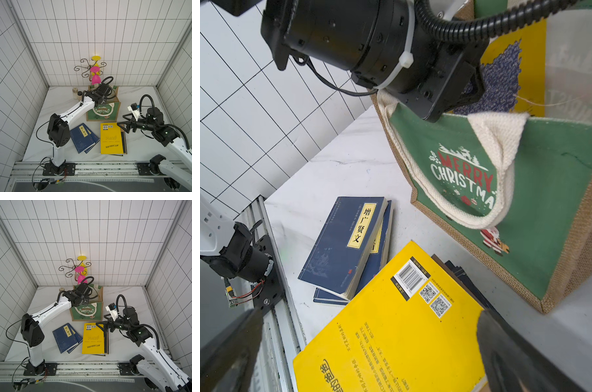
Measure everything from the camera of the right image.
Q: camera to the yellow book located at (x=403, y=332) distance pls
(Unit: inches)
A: 9.2 inches.
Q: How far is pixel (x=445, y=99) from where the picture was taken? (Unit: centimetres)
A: 17.8 centimetres.
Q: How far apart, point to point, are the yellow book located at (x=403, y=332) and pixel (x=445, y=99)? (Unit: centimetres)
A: 21.4 centimetres.
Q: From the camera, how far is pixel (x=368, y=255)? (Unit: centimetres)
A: 38.5 centimetres.
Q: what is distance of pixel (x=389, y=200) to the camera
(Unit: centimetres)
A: 44.5 centimetres.
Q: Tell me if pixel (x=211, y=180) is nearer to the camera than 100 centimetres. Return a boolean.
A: True
